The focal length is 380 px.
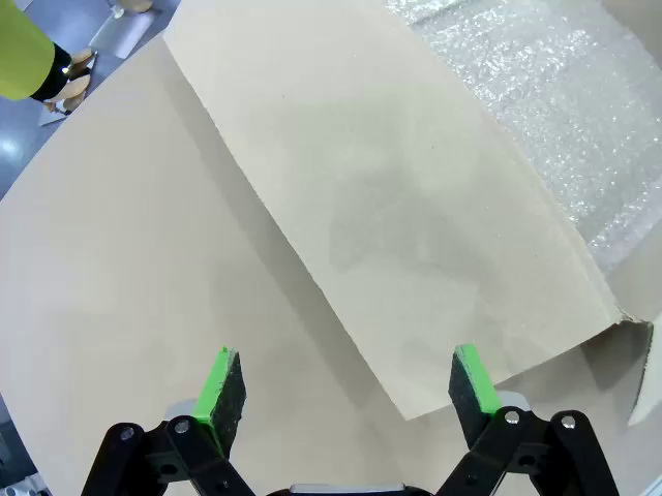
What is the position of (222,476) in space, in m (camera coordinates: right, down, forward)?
(-0.026, 0.053, 0.076)

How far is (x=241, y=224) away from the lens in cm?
25.5

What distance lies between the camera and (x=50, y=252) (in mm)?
281

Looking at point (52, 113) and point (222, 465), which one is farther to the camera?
point (52, 113)

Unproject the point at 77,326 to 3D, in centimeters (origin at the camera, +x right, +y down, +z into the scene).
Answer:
(-22.0, 6.3, 27.0)

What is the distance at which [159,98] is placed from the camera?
27.8cm

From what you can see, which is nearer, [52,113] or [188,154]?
[188,154]

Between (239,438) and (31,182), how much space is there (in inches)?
12.79

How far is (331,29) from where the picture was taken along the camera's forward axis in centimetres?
17.0

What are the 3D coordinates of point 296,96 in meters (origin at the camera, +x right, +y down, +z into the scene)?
(-0.019, -0.086, 0.192)

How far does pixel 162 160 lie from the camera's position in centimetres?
27.1

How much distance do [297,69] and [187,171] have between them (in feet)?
0.411

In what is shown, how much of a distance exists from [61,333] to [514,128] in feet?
1.324

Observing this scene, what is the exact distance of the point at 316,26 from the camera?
174 millimetres

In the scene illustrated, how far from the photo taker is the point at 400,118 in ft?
0.527

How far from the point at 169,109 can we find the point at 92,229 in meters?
0.121

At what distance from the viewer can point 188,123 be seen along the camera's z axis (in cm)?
27.0

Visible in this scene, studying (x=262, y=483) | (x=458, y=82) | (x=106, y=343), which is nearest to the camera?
(x=458, y=82)

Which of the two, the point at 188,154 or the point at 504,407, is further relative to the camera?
the point at 188,154

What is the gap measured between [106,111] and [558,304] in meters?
0.372

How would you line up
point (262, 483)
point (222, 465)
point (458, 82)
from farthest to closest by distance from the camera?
1. point (262, 483)
2. point (458, 82)
3. point (222, 465)

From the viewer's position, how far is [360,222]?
0.186 m

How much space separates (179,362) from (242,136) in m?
0.165
